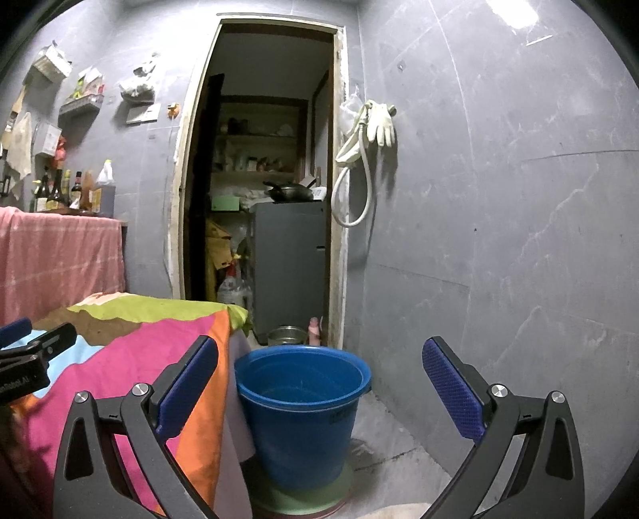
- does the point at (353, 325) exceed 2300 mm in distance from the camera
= no
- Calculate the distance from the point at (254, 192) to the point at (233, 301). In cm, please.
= 101.5
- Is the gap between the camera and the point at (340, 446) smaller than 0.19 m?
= no
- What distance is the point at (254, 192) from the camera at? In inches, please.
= 84.2
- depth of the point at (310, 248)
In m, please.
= 1.416
